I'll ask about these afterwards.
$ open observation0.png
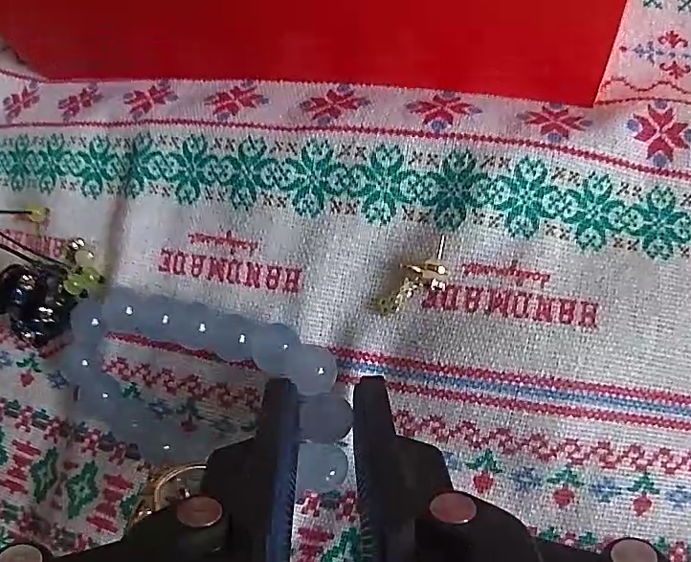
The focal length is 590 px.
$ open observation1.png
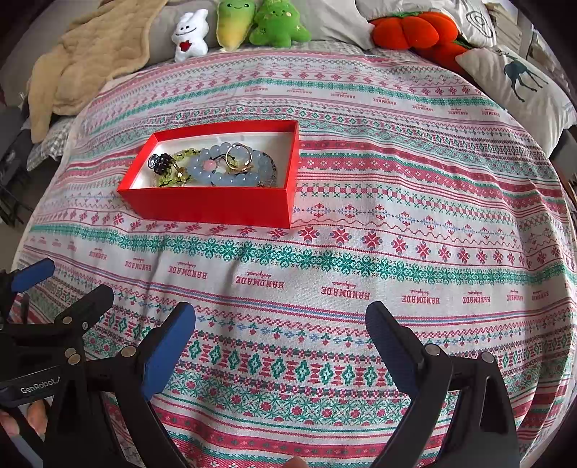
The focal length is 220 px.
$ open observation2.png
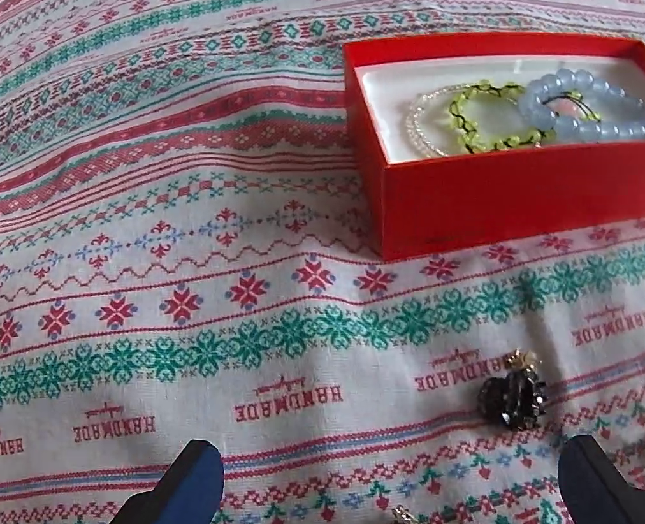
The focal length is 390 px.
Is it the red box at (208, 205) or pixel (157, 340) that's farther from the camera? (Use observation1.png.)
The red box at (208, 205).
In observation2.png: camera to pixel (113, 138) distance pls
0.262 meters.
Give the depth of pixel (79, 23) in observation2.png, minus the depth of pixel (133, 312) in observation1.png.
0.166 meters.
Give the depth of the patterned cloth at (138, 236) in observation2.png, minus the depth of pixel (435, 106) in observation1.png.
-0.063 meters.
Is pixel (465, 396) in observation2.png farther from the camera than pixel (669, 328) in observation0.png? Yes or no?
Yes.
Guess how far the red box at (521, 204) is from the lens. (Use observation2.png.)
0.190 meters.
